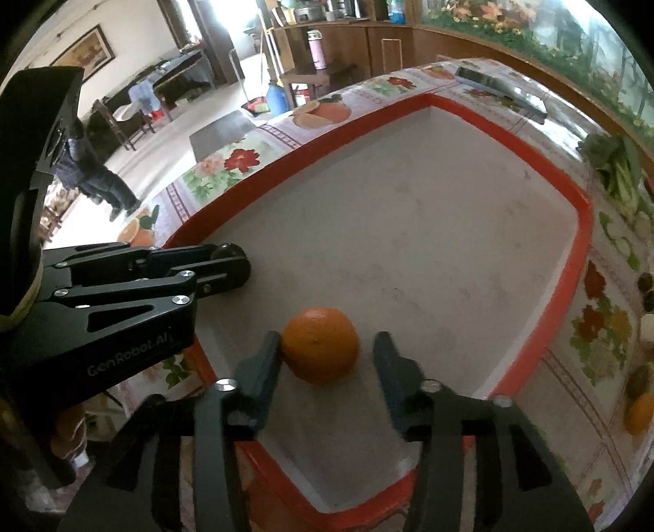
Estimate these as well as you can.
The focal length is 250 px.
Distance of point (210,87) from the lens (cm)?
Answer:
266
Depth reading at point (325,312) (cm)?
Answer:
11
Depth-wise, which is further back, point (353,68) or point (430,250)?
Answer:
point (353,68)
What's the camera depth reading for point (150,347) (cm)?
Answer:
7
What's the depth to point (378,255) (cm)?
Answer:
15
How far is point (388,69) from me, looking through this camera (cm)?
Answer:
102
